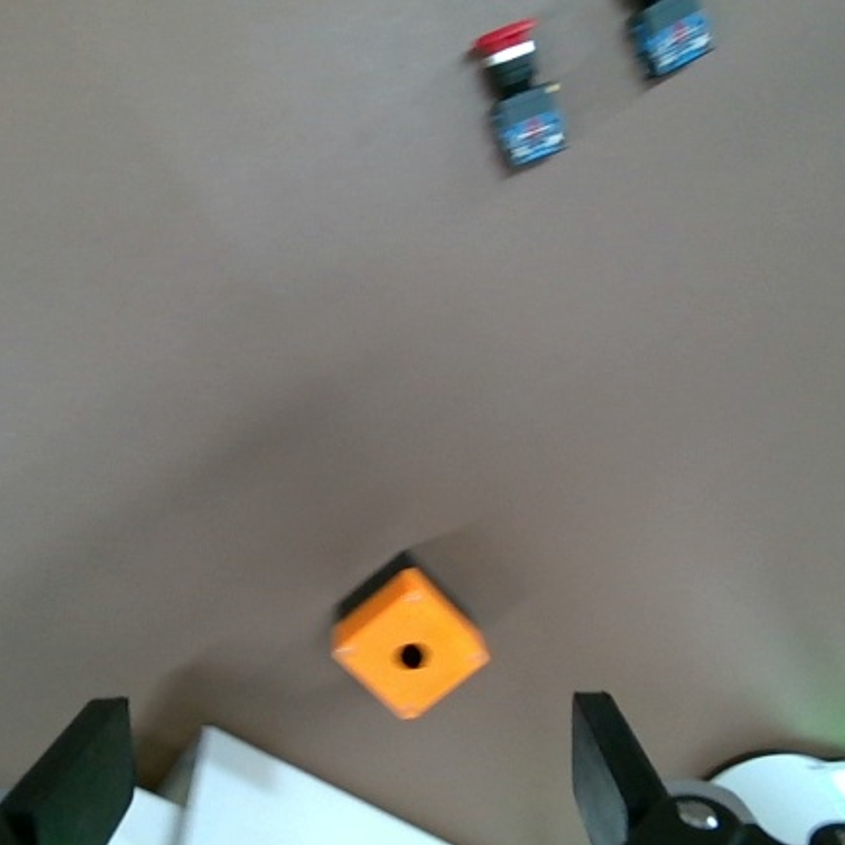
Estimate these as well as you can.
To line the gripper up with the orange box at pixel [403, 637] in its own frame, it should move 0.015 m right and 0.114 m down.
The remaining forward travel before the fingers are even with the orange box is 0.329 m.
